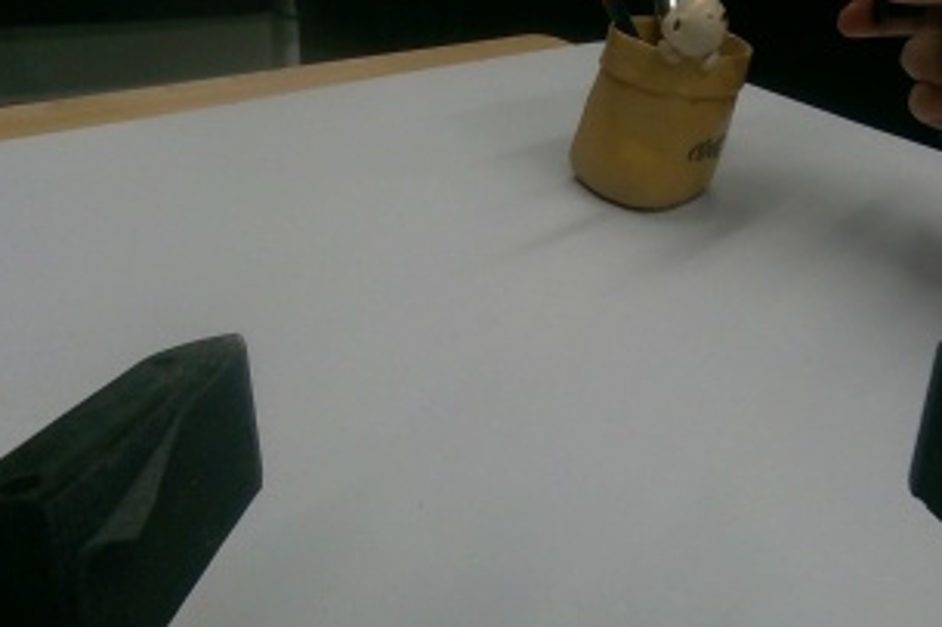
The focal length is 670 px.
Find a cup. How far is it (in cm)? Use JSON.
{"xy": [659, 106], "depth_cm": 31.4}
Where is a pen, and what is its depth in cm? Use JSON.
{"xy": [628, 26], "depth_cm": 31.4}
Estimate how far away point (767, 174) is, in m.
0.410
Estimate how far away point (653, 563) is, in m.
0.181
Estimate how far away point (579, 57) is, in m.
0.569
